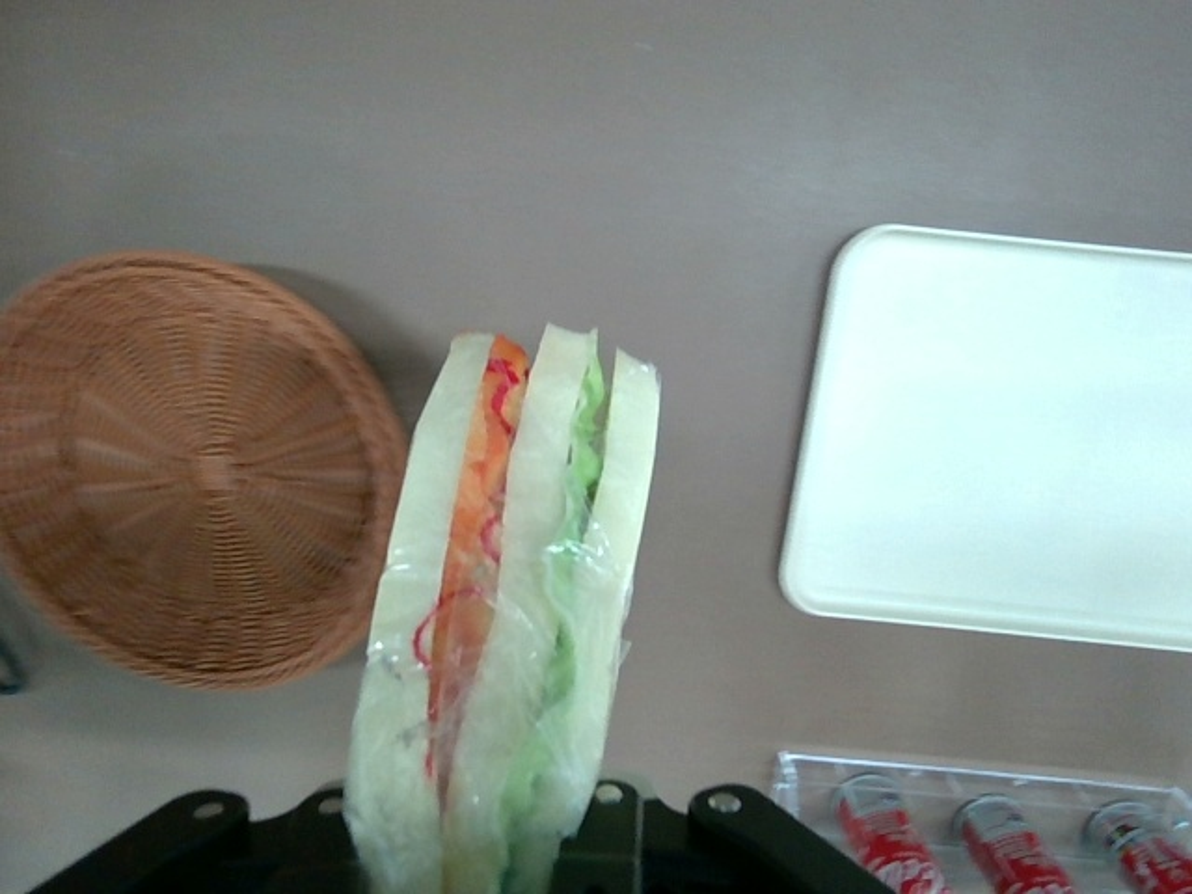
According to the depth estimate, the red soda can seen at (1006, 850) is 51.5 cm from the camera.
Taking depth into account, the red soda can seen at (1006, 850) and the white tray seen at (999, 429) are 30.4 cm apart.
